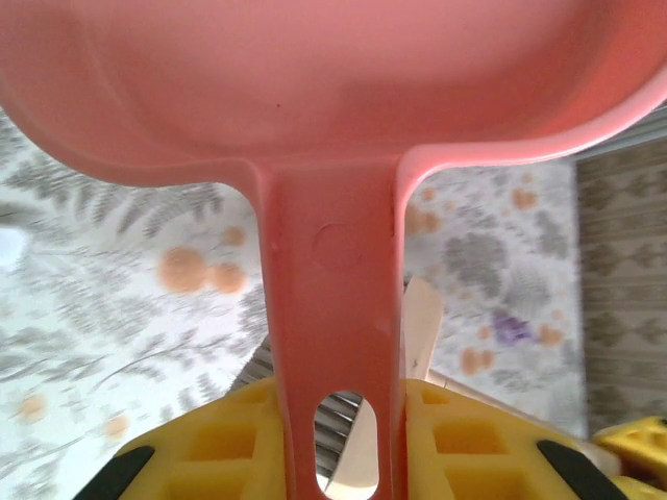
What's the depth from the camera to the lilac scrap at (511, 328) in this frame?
63.6 cm

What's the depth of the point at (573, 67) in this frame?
8.9 cm

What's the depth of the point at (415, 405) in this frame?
7.4 cm

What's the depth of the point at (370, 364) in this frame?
7.2 cm

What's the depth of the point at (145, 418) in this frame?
32.0 cm

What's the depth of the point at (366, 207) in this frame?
7.0 cm

